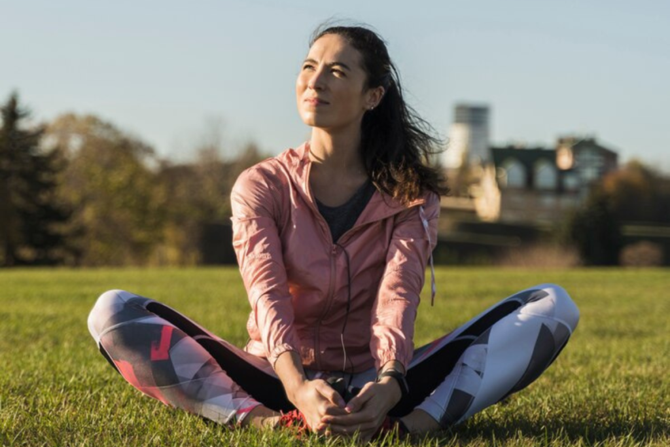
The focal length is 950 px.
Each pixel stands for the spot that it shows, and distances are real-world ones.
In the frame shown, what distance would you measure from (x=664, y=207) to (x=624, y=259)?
12333mm

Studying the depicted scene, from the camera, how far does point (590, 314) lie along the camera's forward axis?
11.7 m

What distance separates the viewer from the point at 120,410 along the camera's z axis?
3.66 m

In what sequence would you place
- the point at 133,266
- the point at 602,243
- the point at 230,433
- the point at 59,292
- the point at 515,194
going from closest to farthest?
the point at 230,433 → the point at 59,292 → the point at 602,243 → the point at 133,266 → the point at 515,194

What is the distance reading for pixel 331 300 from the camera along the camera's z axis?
11.6 ft

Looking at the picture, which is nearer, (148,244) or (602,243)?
(602,243)

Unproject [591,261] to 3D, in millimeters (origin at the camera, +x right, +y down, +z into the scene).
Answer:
(9875, 1459, 36375)

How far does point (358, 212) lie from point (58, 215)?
42403mm

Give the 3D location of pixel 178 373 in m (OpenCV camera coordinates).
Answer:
(-0.58, 0.55, 3.49)

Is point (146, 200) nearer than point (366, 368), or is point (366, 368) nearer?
point (366, 368)

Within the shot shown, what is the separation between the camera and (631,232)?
44438 millimetres

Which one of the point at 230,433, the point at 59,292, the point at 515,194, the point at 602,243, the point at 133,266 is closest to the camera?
the point at 230,433

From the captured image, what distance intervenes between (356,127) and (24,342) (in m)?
3.98

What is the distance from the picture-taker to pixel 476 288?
16078mm

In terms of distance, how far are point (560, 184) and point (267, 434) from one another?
6532 centimetres

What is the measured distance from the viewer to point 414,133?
13.1ft

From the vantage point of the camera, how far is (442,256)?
39.1 m

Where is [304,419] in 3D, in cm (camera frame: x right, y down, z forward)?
(-10, 66, 318)

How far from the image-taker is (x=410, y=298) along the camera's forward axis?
3.46m

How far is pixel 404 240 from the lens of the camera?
3.57 m

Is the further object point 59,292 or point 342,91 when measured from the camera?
point 59,292

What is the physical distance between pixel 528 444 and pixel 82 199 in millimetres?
45831

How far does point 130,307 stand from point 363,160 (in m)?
1.09
